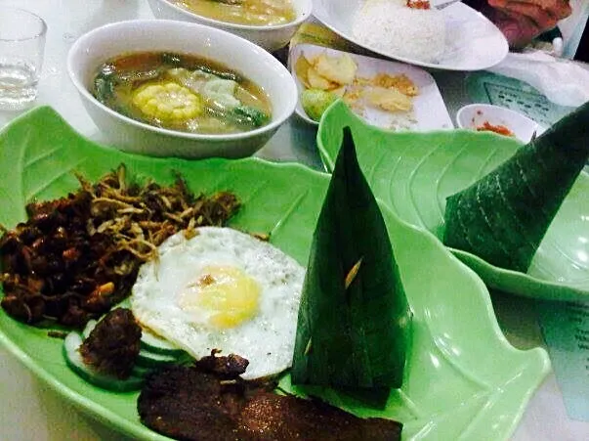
In reality, the fried egg at (x=222, y=297) is 3.9 inches wide.
Physically, the dark green leaf cone at (x=357, y=309) is about 5.7 inches in length.
The estimated depth of the dark green leaf cone at (x=357, y=309) from the camera is 22.9 inches.
